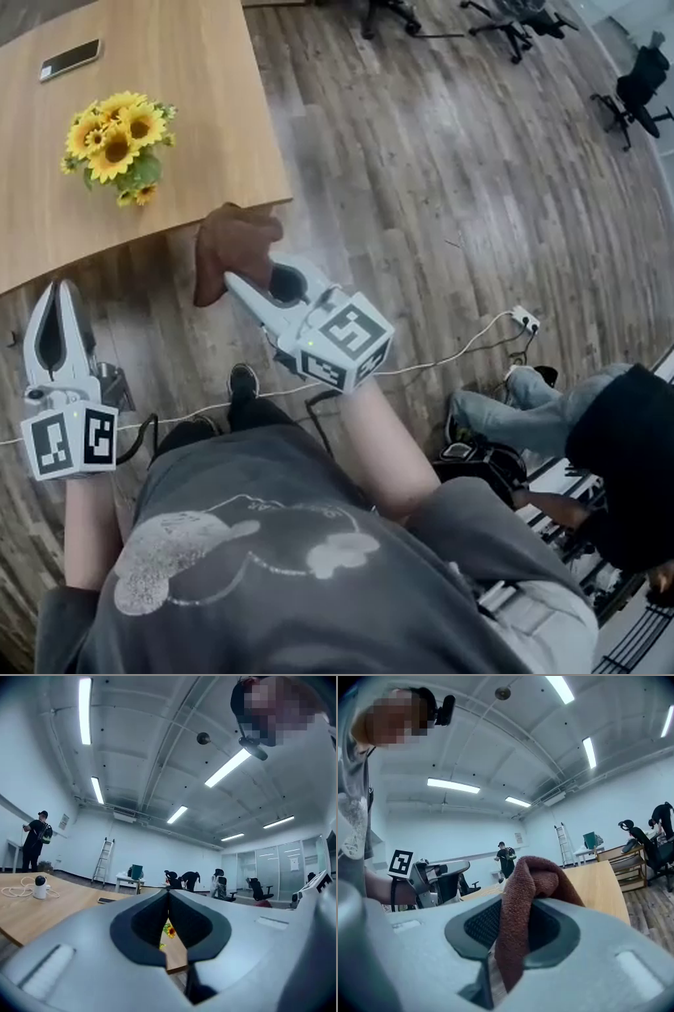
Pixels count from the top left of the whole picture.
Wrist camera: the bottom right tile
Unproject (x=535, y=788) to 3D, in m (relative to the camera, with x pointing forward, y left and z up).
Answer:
(3.622, -1.186, 2.312)

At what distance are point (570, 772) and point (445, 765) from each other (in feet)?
13.832

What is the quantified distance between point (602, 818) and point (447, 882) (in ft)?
14.766

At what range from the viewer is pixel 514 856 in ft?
10.246

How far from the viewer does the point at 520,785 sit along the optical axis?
332.1cm

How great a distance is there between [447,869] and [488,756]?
2870mm

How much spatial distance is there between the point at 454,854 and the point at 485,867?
3.824ft

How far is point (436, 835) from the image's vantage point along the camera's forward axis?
2747 mm

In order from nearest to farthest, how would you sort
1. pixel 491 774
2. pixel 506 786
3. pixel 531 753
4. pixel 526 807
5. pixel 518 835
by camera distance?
pixel 531 753
pixel 491 774
pixel 506 786
pixel 526 807
pixel 518 835

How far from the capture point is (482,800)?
3.499m

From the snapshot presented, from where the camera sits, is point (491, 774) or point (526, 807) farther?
point (526, 807)

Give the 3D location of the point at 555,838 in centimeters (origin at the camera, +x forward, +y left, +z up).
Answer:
(422.8, -224.8, 23.2)

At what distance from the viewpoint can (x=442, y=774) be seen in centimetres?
203.6

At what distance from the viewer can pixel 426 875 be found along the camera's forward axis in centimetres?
18.9

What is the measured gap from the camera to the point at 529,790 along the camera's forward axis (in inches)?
145.86

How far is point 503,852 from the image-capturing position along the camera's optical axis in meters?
3.160
